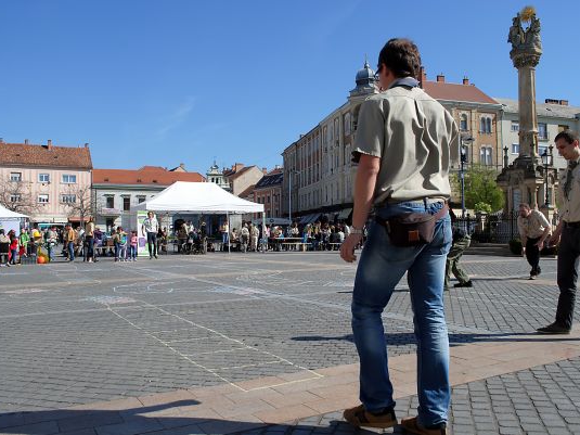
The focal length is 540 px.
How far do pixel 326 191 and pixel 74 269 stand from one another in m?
59.7

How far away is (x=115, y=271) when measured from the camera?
17042mm

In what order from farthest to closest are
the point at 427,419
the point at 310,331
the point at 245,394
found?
the point at 310,331
the point at 245,394
the point at 427,419

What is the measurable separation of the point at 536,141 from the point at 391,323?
26021mm

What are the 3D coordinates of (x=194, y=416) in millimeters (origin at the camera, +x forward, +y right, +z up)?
(3326, -584, -1215)

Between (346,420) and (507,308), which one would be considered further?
(507,308)

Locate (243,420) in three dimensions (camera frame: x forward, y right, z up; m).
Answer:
(3.22, -0.28, -1.20)

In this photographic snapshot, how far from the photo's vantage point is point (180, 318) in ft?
23.8

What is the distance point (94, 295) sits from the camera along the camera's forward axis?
1030 cm

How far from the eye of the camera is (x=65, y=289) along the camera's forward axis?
11728 mm

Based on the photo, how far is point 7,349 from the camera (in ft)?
18.1

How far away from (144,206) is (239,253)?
6927 mm

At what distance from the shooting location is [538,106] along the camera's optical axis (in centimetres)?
7605

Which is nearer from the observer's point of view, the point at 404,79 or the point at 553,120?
the point at 404,79

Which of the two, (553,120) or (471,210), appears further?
(553,120)

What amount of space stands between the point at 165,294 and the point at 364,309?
25.6 ft

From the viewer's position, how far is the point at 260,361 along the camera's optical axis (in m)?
4.75

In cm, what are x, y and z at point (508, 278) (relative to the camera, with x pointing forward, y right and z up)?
(1245, 506, -140)

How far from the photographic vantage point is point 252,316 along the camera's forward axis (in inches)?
289

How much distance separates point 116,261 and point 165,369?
20096mm

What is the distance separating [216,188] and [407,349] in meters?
24.5

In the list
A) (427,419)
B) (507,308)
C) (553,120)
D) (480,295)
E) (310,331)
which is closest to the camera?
(427,419)

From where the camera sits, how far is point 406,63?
3.03 meters
